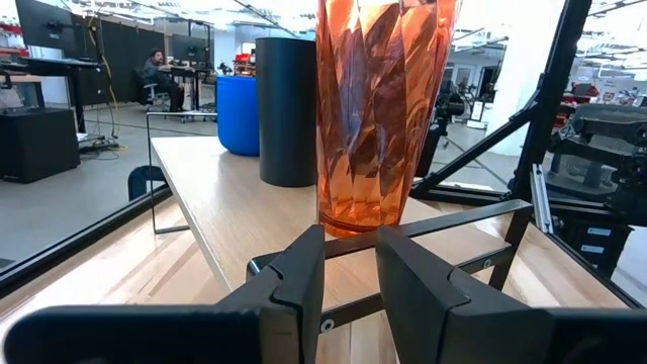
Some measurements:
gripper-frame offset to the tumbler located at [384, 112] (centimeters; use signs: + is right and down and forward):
(2.2, -3.0, 9.2)
